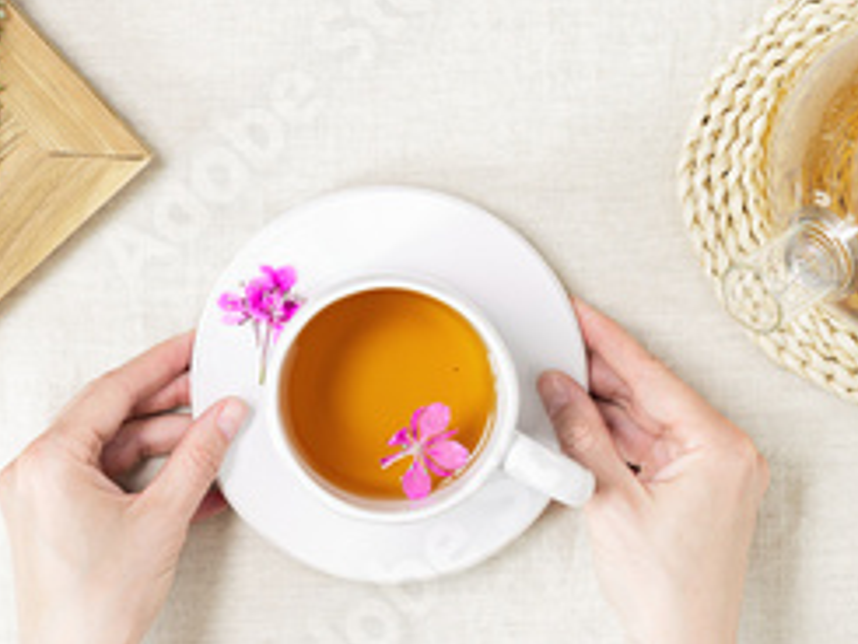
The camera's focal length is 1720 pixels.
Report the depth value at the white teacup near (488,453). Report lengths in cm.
62 centimetres.

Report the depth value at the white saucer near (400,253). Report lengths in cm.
68 centimetres.

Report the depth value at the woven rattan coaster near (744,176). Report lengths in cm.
67 centimetres.

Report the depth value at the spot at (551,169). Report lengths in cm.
70 centimetres.

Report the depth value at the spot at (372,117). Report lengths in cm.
70 centimetres.

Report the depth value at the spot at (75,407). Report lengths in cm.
68 centimetres.

